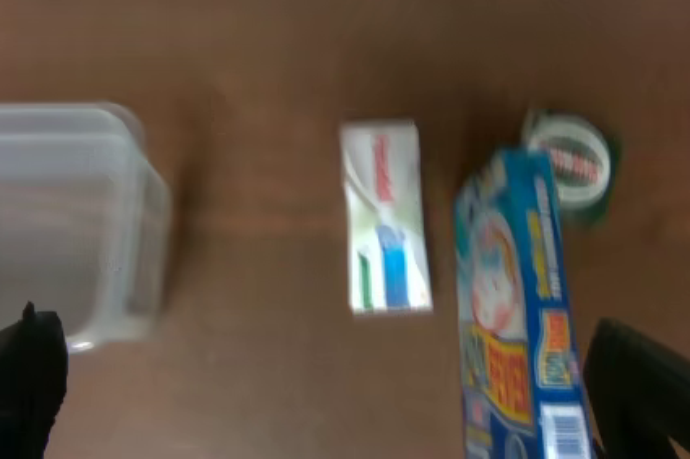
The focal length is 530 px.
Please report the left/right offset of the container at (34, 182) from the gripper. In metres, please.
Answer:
0.213 left
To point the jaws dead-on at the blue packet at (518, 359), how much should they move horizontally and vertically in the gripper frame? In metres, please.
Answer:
0.090 right, 0.113 down
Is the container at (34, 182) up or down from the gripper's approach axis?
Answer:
down
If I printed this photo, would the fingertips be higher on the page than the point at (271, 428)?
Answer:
yes
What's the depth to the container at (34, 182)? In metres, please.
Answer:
0.381
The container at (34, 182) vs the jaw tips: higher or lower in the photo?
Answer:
higher
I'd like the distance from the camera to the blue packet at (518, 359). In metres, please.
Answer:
0.245
